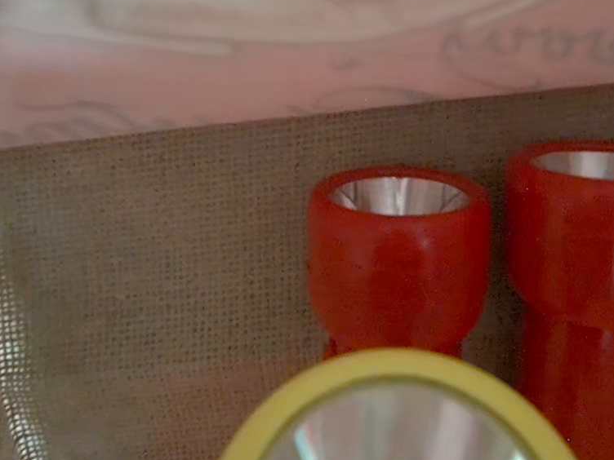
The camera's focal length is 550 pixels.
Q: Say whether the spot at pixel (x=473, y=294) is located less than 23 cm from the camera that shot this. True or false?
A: true
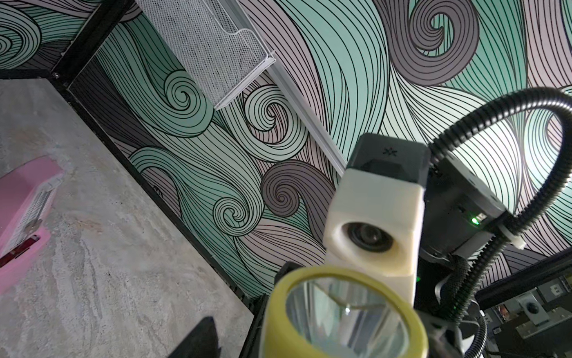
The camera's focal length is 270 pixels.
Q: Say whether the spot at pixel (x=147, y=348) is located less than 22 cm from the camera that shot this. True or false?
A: false
